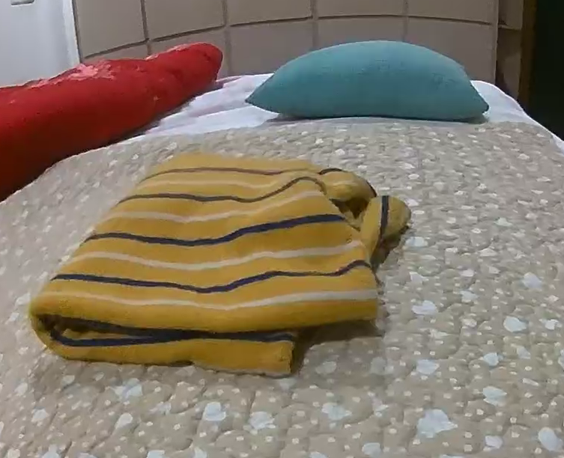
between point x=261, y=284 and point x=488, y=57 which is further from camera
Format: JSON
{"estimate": "point x=488, y=57"}

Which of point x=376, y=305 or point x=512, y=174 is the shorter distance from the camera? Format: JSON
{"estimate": "point x=376, y=305"}

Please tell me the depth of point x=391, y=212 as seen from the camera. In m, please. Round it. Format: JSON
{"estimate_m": 0.37}

